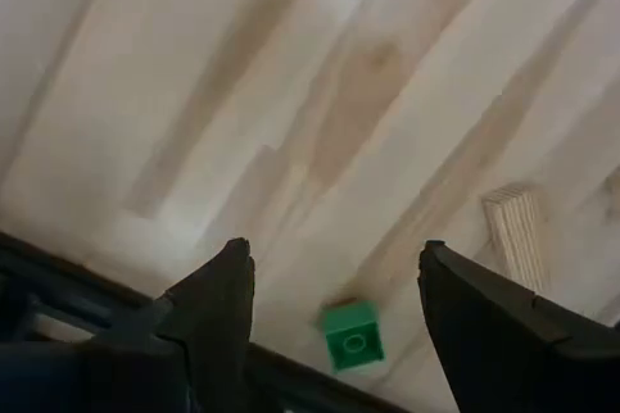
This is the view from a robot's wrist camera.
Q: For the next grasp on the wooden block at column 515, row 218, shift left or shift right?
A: right
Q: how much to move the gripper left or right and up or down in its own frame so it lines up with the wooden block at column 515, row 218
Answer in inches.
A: right by 4.4, down by 1.6
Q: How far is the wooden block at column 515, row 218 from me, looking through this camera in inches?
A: 9.2
